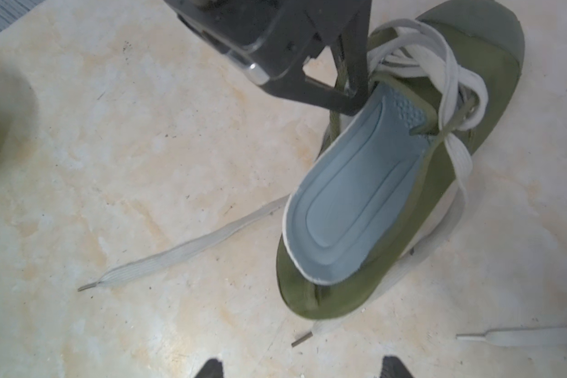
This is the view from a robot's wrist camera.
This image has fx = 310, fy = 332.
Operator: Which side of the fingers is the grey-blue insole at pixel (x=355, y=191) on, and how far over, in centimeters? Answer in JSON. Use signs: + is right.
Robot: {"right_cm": 2.8}
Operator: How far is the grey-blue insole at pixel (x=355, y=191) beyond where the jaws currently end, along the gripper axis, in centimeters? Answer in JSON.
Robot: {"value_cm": 9.3}
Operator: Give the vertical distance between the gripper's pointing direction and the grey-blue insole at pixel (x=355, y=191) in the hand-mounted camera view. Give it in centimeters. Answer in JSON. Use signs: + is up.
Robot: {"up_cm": 0.7}
